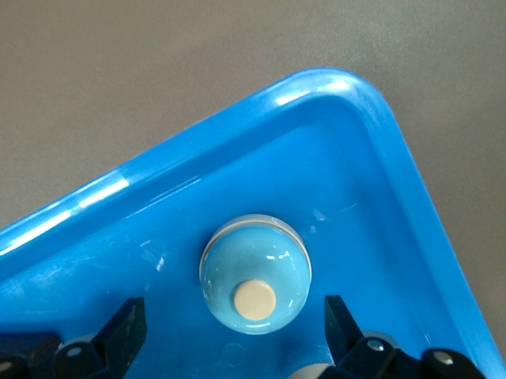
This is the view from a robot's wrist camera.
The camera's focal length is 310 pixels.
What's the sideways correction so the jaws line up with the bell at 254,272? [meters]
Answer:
right: 0.011
